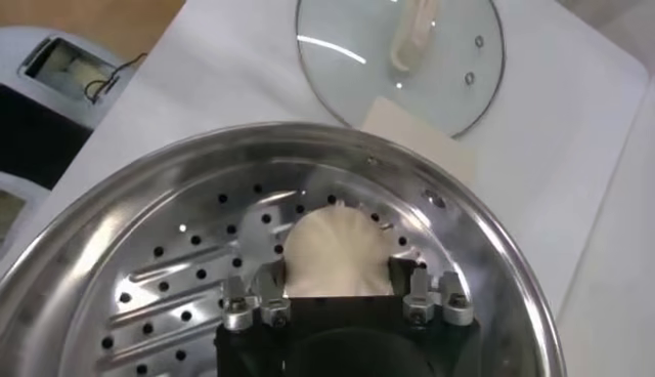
Please tell me the depth of the spot at pixel (605,78) as seen from the camera.
0.491 m

Now find how far the spot at pixel (616,259) is from the spot at pixel (266,52).
0.533 m

Can you measure the spot at pixel (551,220) to the spot at pixel (605,78)?
0.235 m

Depth estimate for the spot at pixel (616,259), please.
0.454 m

checking depth order, the spot at pixel (266,52) or the spot at pixel (243,302) nearer the camera?
The spot at pixel (243,302)

Find the distance between the spot at pixel (59,124) and the camera.
0.752 m

Tell me the distance between the spot at pixel (243,302) and the spot at pixel (447,168).
0.340 m

